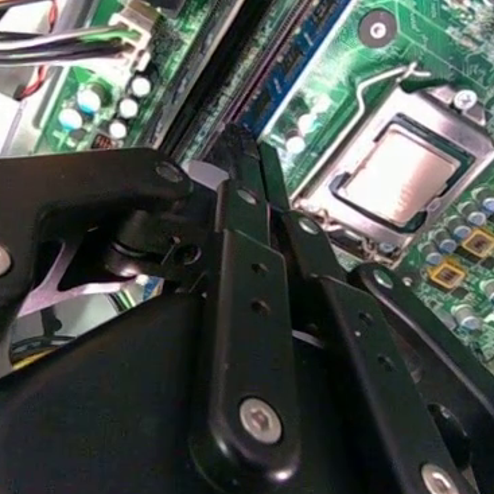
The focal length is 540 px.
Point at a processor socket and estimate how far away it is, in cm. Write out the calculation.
Position in the image: (389, 175)
Endpoints: (335, 233), (453, 109)
Size in pixels = sqrt((453 - 335)^2 + (233 - 109)^2) = 171 px
Physical size ≈ 6.1 cm
Depth = focal length * physical size / size in pixels = 540 * 6.1 / 171 = 19.3 cm
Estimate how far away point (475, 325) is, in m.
0.222
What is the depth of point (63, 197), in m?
0.093
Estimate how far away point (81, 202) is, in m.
0.096
